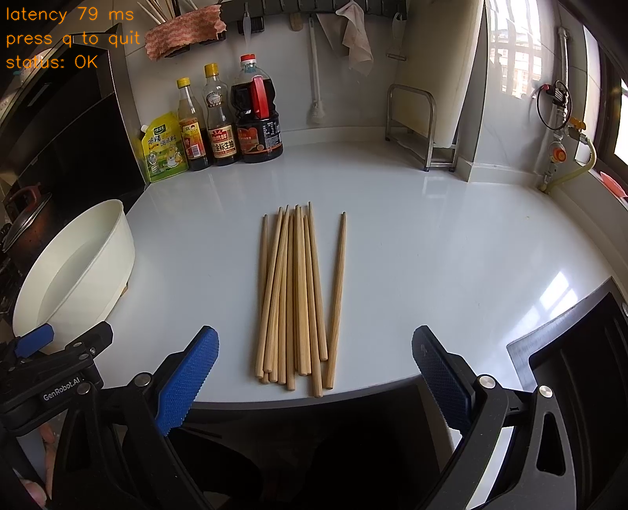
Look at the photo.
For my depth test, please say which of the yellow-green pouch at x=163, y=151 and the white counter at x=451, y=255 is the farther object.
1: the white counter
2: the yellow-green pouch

2

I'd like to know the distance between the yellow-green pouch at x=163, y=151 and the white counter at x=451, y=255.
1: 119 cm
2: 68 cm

2

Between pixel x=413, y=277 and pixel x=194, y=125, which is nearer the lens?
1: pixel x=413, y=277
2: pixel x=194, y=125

1

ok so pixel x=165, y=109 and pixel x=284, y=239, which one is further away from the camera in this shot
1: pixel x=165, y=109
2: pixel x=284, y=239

1

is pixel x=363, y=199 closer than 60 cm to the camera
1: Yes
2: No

1

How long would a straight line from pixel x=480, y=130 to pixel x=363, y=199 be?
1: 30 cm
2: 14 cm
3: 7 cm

1

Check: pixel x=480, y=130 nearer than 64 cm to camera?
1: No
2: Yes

2

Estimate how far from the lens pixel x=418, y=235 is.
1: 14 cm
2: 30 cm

2

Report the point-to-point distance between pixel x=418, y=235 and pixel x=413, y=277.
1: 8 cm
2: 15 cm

1

